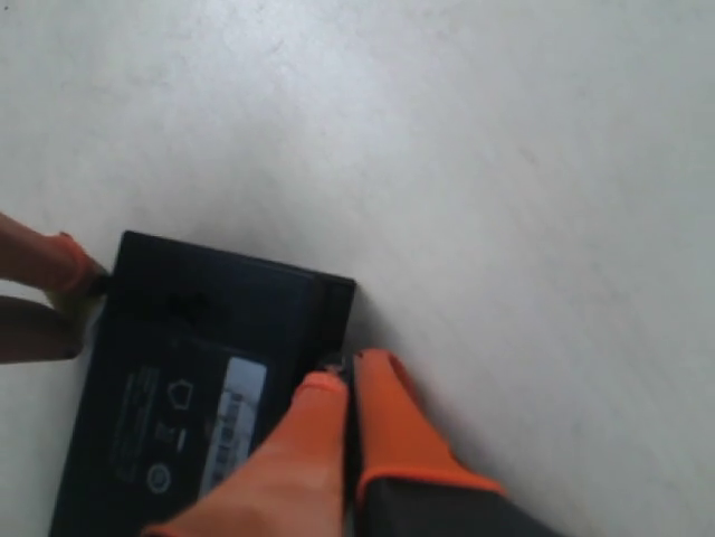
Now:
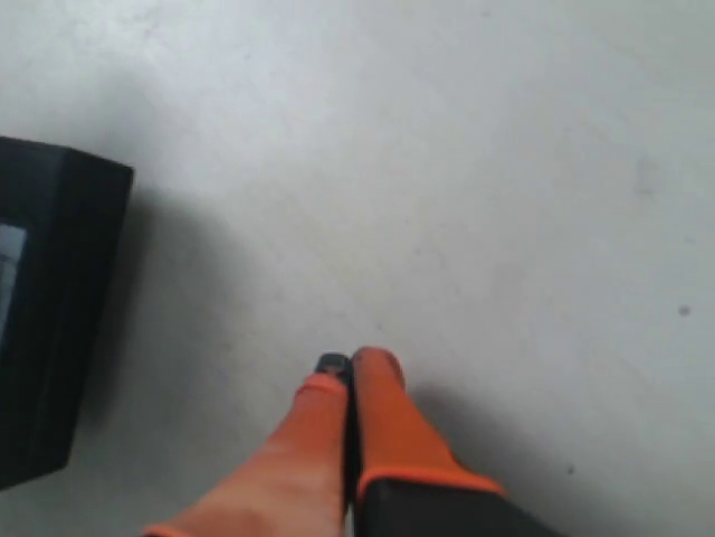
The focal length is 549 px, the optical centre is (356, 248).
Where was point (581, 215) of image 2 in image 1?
out of view
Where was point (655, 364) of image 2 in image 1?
out of view
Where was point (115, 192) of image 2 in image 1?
moved
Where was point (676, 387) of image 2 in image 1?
out of view
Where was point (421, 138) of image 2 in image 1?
out of view
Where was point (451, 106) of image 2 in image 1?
out of view
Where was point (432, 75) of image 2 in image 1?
out of view
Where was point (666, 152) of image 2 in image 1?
out of view
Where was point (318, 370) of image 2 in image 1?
on the gripper
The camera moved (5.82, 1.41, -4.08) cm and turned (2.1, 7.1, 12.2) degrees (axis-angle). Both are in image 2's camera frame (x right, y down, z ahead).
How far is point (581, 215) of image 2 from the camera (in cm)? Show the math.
Same point in image 1: out of view, so can't triangulate
Estimated depth: about 13.9 cm
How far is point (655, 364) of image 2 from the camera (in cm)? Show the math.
Same point in image 1: out of view, so can't triangulate
Estimated depth: about 13.2 cm
